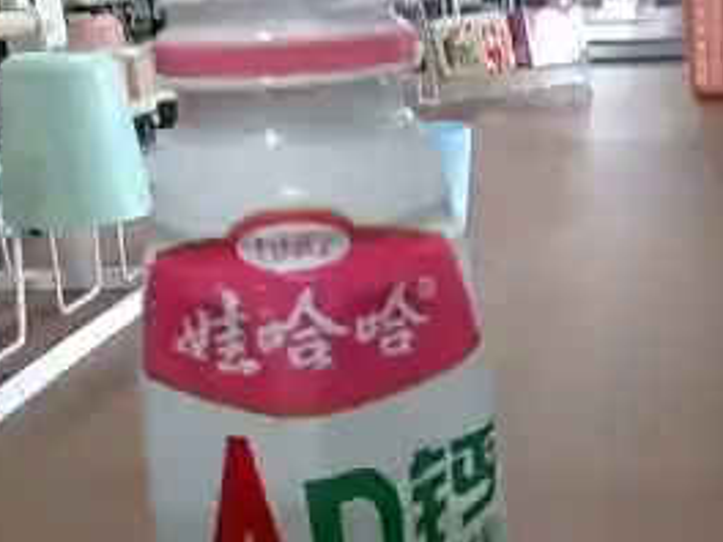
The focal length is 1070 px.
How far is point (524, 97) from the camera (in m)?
1.562
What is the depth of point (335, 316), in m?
0.153
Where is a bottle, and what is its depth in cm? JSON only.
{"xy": [316, 368], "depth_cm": 15.3}
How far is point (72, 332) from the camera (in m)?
0.620
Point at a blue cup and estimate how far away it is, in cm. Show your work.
Pixel: (72, 149)
Endpoints: (54, 54), (81, 227)
Apparent size = √((81 - 54)² + (227 - 54)²) = 175 px
Actual size ≈ 8.6 cm
Distance from the camera = focal length × actual size / apparent size = 1070 × 8.6 / 175 = 52.6 cm
